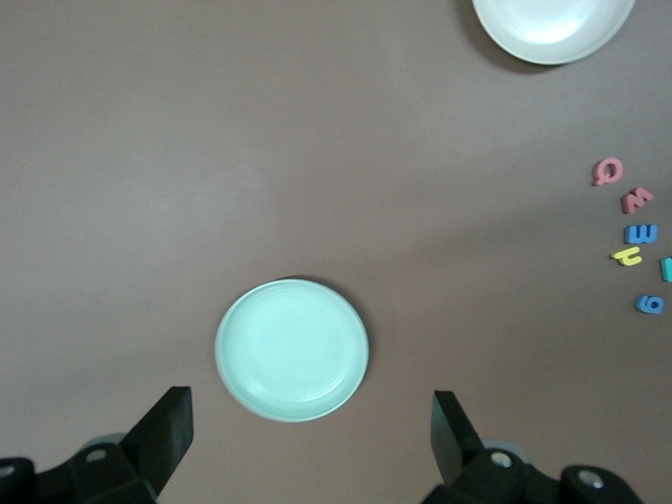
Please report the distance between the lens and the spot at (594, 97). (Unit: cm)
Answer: 52.5 centimetres.
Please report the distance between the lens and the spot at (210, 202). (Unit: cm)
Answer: 53.4 centimetres.
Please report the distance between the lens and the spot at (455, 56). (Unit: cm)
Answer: 51.2 centimetres.
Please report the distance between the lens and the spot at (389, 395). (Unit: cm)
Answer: 58.0 centimetres.
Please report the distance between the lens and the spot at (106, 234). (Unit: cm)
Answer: 53.7 centimetres.
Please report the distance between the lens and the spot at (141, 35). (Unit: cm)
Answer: 50.0 centimetres.
